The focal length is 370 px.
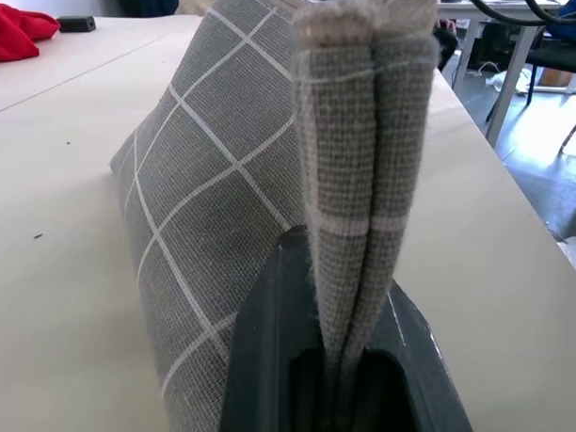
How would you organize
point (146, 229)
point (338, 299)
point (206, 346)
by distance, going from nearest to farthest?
point (338, 299) → point (206, 346) → point (146, 229)

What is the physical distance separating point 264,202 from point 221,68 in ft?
0.178

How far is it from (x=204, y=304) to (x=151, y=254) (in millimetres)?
31

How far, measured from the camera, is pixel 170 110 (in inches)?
5.35

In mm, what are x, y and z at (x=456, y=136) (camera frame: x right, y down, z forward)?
(136, -65, 298)

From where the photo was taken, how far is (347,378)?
0.197 feet

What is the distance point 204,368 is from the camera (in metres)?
0.082

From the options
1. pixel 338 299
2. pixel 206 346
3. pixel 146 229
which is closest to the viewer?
pixel 338 299

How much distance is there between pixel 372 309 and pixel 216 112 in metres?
0.089

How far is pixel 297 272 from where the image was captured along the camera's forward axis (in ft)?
0.223

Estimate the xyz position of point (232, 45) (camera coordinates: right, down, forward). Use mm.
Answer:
(-19, -59, 126)

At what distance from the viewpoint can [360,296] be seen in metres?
0.056

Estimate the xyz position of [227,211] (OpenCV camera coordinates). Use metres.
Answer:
(-0.017, -0.001, 0.106)

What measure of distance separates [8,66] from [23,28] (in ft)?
0.374

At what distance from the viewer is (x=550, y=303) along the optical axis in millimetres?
153

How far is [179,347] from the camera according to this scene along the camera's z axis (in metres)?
0.090

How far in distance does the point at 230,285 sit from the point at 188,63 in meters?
0.089

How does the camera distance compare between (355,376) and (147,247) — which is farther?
(147,247)

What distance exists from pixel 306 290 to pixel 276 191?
44mm

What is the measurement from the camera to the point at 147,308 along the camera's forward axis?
0.108 metres

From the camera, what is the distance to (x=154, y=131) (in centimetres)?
14.1

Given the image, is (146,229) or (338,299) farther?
(146,229)

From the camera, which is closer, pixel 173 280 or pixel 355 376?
pixel 355 376
